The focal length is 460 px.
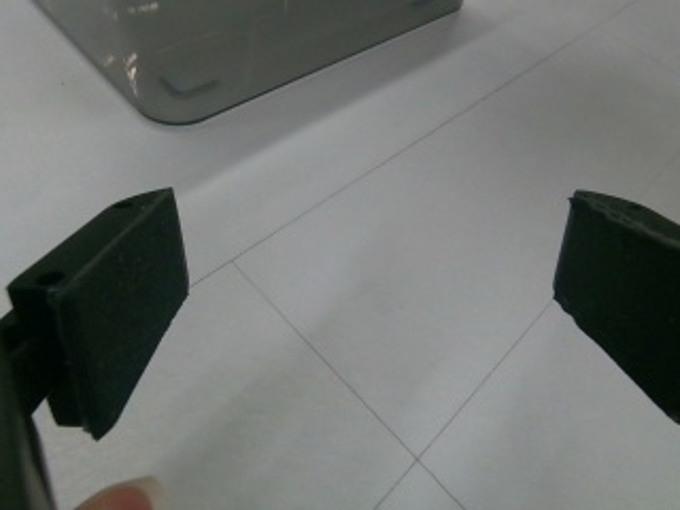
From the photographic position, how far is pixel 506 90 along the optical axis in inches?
10.16

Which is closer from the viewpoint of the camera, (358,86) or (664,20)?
(358,86)

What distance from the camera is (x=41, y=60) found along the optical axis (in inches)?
8.46

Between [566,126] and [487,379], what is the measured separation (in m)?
0.161

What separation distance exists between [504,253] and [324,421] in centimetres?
10.2

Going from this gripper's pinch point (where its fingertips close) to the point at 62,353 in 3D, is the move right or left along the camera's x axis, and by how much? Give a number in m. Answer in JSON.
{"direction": "left", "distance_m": 0.046}

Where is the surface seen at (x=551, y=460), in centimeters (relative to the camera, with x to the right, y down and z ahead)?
(6.7, 6.5, 14.6)

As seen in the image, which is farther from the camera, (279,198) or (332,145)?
(332,145)

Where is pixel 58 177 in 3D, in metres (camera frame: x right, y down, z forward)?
(-0.110, -0.030, 0.179)

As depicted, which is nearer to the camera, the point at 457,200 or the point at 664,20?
the point at 457,200

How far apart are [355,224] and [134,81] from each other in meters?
0.124

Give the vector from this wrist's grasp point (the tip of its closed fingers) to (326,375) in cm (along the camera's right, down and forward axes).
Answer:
(-0.9, 4.4, 4.3)

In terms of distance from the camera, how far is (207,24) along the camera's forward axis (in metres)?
0.240

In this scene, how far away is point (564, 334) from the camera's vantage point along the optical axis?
0.173 m

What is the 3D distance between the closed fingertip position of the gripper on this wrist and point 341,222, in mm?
81

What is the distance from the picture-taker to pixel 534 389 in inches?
6.25

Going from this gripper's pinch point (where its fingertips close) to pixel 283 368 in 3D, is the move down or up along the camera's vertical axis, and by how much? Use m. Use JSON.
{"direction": "down", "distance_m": 0.041}

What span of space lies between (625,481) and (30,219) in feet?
0.727

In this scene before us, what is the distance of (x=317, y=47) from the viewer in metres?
0.241

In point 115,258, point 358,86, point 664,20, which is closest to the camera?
point 115,258

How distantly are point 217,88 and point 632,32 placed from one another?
0.292 meters

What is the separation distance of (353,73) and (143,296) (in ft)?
0.640

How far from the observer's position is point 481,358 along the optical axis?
163 millimetres

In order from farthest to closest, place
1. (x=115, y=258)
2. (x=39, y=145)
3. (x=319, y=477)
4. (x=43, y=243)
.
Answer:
(x=39, y=145) > (x=43, y=243) > (x=319, y=477) > (x=115, y=258)

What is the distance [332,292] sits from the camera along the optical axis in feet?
0.554

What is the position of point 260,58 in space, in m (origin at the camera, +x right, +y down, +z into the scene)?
(-0.040, -0.099, 0.232)

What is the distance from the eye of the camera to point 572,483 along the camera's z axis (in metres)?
0.143
